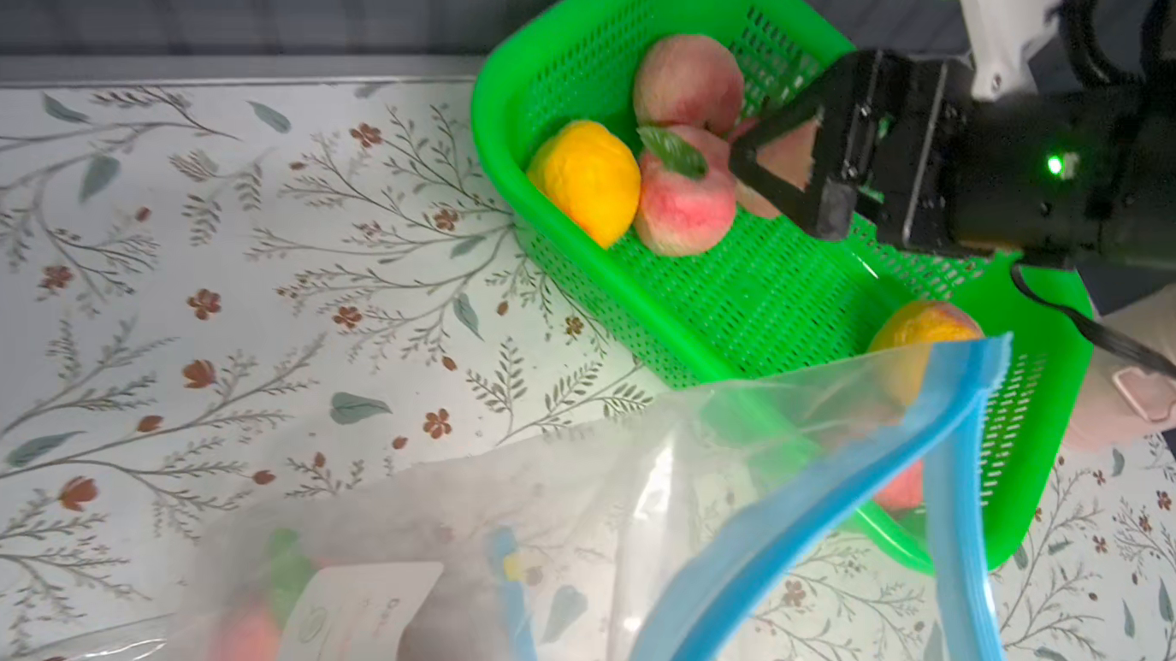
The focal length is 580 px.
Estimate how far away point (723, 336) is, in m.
0.40
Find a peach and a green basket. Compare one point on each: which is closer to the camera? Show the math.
Peach: pixel (687, 85), depth ≈ 37.1 cm
Green basket: pixel (778, 303), depth ≈ 42.5 cm
Depths: 37.1 < 42.5
Closer to the camera: peach
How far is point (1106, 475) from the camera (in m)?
0.47
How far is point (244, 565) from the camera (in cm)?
28.7
